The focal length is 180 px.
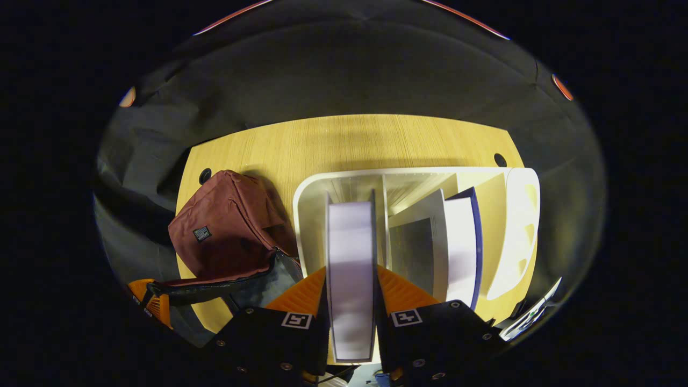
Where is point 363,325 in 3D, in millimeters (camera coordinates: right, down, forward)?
(15, 117, 104)

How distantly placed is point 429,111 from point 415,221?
358 mm

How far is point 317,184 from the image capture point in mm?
175

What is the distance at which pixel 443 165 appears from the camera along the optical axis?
13.69 inches

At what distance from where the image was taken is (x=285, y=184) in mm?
370

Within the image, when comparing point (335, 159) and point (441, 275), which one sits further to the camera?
point (335, 159)

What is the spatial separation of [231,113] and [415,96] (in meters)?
0.415

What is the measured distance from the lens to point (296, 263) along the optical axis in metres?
0.266

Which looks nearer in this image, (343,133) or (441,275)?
(441,275)

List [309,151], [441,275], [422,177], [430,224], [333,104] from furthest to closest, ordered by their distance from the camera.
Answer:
[309,151] → [333,104] → [422,177] → [430,224] → [441,275]

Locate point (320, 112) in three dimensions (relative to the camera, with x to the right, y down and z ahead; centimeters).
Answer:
(-5.8, -23.4, 36.6)

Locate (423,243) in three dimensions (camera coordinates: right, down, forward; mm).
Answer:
(66, 43, 129)

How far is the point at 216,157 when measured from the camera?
0.394 m

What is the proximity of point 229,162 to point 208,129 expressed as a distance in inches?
5.37

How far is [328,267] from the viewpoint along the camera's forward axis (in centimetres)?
12.5

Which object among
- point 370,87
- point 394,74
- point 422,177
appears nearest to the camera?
point 422,177

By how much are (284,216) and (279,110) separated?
0.909 ft

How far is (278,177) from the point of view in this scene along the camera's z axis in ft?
1.229

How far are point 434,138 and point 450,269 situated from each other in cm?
38.5

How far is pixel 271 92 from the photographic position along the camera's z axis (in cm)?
25.2

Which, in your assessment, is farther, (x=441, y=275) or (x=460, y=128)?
(x=460, y=128)

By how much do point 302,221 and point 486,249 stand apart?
25.3 cm

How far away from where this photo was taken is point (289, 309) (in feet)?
0.250
